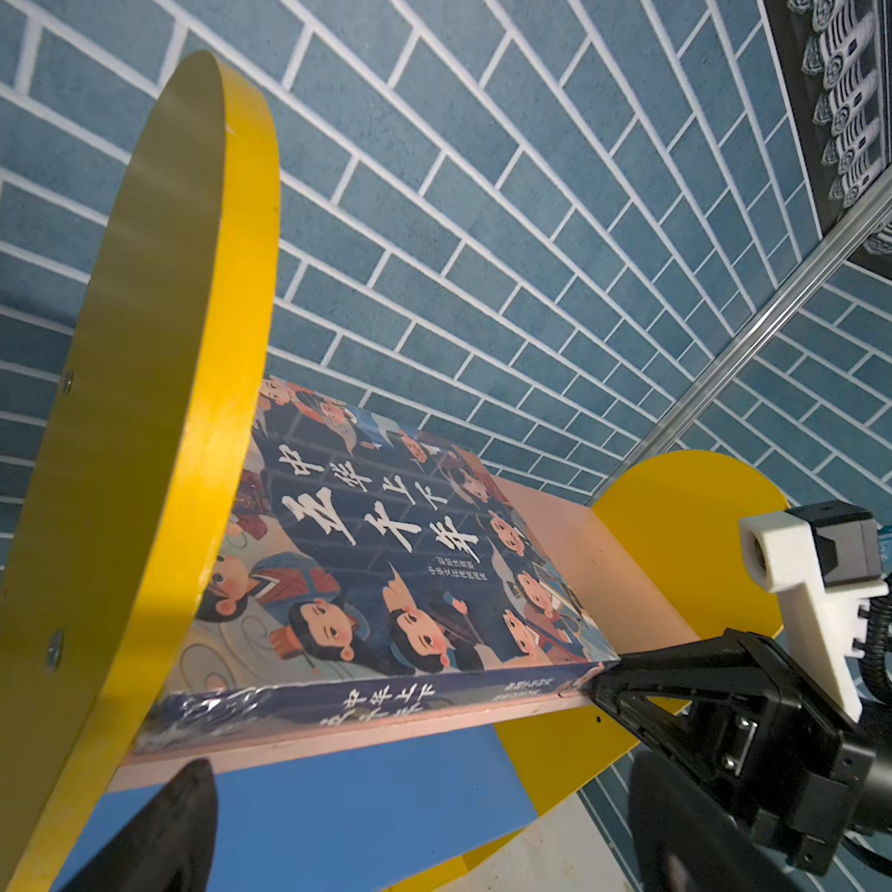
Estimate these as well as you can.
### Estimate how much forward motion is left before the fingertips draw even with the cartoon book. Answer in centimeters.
9.1 cm

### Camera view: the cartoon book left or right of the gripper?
Left

